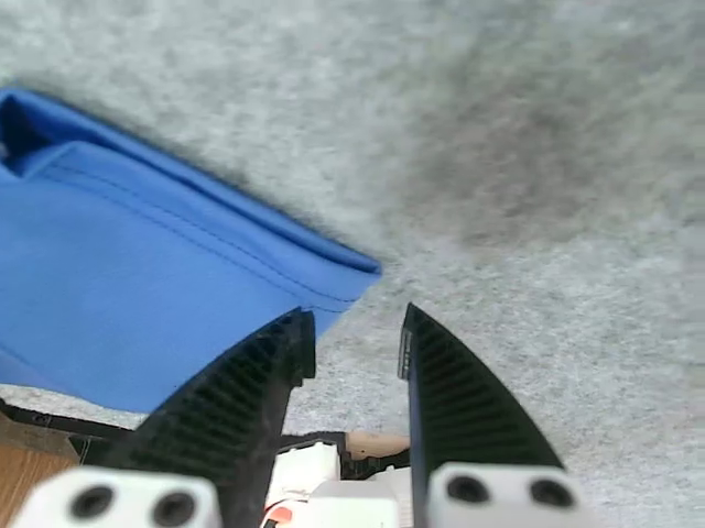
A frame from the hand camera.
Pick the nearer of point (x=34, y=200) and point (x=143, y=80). point (x=143, y=80)
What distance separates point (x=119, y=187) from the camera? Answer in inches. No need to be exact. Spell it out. five inches
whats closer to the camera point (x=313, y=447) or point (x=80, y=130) point (x=80, y=130)
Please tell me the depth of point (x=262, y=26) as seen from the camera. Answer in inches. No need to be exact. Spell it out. four inches
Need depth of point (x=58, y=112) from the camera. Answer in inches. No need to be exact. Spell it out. four inches
